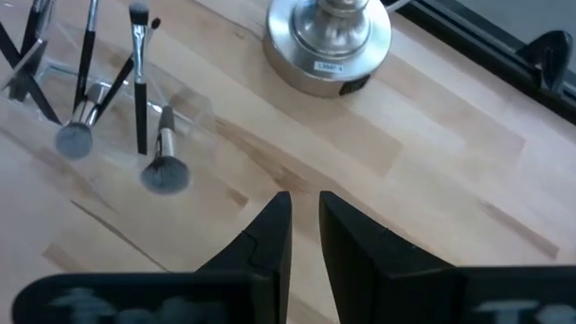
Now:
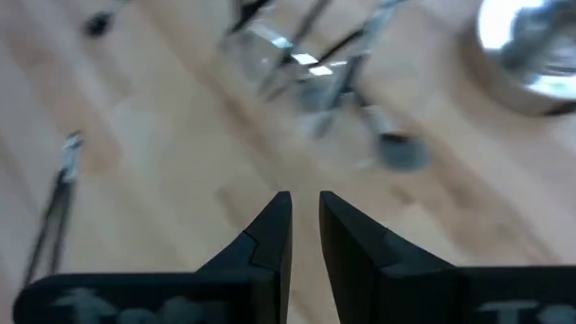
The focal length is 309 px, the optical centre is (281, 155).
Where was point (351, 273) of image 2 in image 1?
on the gripper
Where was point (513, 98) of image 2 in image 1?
[310, 84]
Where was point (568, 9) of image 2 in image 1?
[321, 5]
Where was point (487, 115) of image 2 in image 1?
[296, 103]
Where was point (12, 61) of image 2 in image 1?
out of view
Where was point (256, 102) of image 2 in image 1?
hidden
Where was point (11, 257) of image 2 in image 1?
out of view
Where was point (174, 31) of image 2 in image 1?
out of view
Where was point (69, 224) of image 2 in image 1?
out of view
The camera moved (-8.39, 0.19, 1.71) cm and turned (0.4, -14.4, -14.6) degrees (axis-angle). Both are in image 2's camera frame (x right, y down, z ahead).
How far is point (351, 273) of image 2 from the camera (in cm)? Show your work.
Match in image 1: it moves with the camera, so can't triangulate
Depth by eye ≈ 7.5 cm
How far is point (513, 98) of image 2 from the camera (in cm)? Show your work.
Match in image 1: (310, 84)
Lens distortion: small
Without the rotation = (310, 84) rotated by (-0.4, 14.4, 14.6) degrees = (409, 102)
Parallax in x = 409 - 513 = -104 px
Pixels from centre = 409 - 281 = 128 px
Depth = (focal length · move right - pixels from centre · move ahead) / parallax = (309 · (-8.39) - 128 · 1.71) / (-104) = (-2592.51 - 218.88) / (-104) = -2811.39 / (-104) = 27.0 cm
